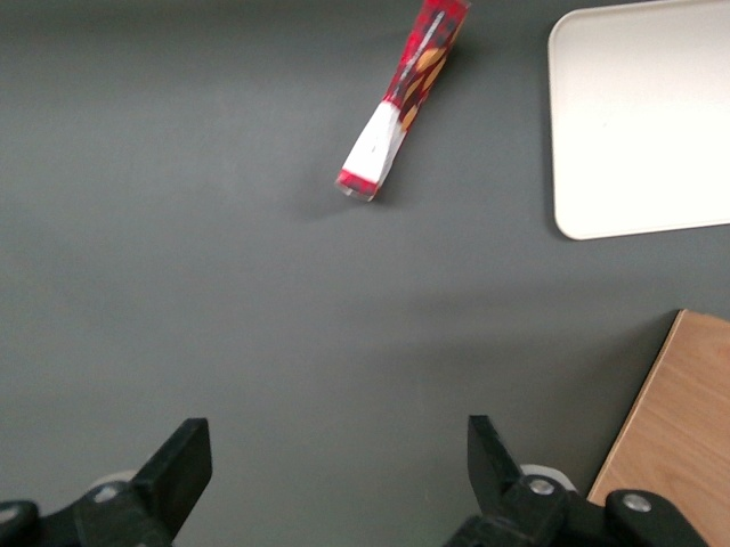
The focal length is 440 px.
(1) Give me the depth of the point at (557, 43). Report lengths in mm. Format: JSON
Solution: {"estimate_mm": 517}
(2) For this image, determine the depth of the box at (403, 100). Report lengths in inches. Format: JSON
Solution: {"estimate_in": 17.3}
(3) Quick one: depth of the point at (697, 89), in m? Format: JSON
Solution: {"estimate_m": 0.528}
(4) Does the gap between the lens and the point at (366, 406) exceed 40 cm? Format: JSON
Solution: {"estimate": true}
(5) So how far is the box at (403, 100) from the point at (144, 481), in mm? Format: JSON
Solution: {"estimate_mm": 409}
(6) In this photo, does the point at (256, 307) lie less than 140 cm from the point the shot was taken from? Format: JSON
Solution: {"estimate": true}
